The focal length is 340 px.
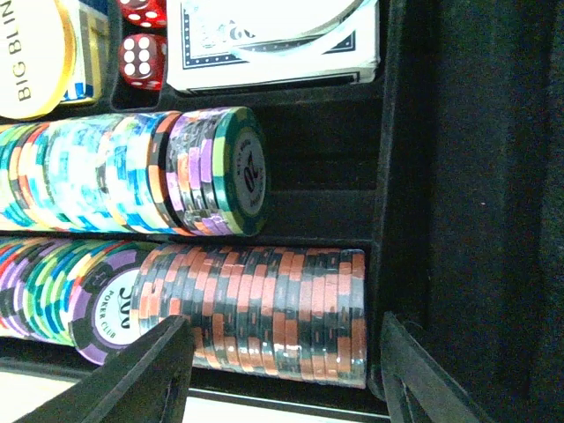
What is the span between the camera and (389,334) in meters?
0.087

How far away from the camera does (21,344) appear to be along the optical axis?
0.433 feet

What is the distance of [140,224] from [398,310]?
7.4cm

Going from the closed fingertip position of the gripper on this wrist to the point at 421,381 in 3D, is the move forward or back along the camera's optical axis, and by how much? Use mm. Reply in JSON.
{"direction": "back", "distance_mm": 27}

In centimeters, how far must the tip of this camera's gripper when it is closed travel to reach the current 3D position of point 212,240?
3.7

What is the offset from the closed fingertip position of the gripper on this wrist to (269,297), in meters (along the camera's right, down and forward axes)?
(-0.004, -0.012, -0.007)

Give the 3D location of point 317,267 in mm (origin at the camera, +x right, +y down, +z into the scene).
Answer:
(10, 15, 91)

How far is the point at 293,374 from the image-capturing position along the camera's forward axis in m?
0.089

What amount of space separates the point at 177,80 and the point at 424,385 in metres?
0.101

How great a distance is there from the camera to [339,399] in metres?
0.095

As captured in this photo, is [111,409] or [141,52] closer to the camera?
[111,409]

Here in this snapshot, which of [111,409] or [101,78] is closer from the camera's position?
[111,409]

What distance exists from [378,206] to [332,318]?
0.098 ft

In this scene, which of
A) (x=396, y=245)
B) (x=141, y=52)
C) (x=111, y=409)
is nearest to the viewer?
(x=111, y=409)

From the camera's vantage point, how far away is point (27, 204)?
0.357ft

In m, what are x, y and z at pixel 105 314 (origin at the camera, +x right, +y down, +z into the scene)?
(-0.052, 0.030, 0.101)

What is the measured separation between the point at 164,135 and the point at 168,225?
2.4cm

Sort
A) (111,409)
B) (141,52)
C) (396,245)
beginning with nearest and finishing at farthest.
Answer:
(111,409) → (396,245) → (141,52)

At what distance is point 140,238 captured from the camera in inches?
4.56

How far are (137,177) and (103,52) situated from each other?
0.189ft

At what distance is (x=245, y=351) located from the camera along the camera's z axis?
8.9 cm

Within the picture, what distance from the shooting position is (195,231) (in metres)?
0.095

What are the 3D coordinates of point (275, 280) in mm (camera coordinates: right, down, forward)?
(-1, 18, 90)

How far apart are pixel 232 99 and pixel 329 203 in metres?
0.043

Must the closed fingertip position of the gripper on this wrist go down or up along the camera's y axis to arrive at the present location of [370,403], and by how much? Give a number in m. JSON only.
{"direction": "down", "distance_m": 0.018}

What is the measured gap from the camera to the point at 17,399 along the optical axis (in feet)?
0.580

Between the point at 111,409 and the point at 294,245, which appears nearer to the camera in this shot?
the point at 111,409
